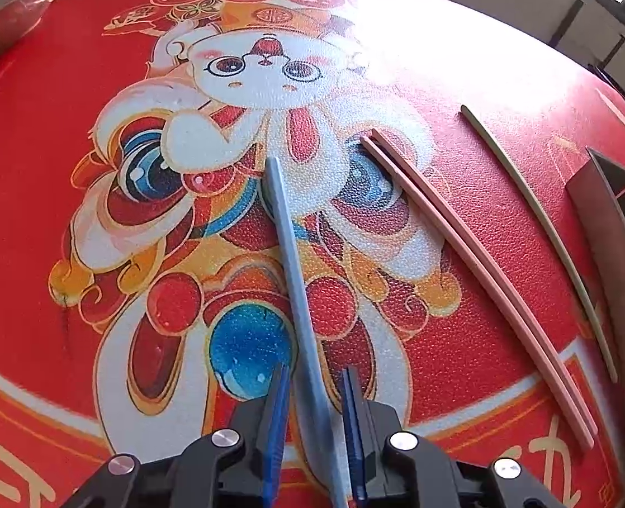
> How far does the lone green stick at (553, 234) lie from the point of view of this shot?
7.2 inches.
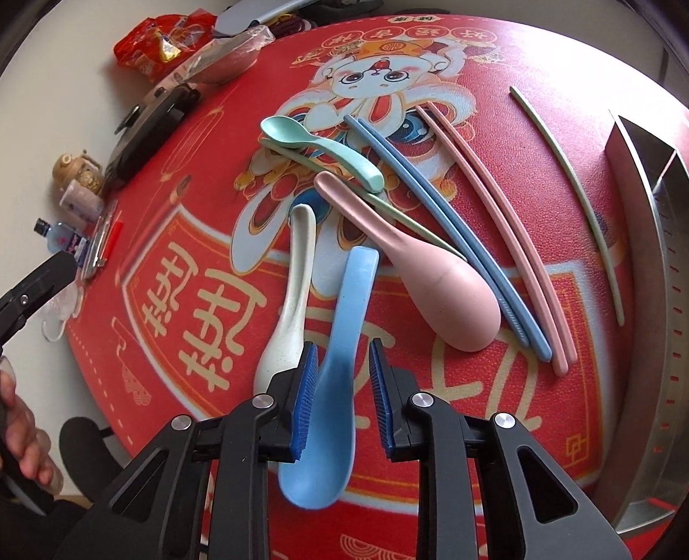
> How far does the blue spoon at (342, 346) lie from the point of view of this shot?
5.2 inches.
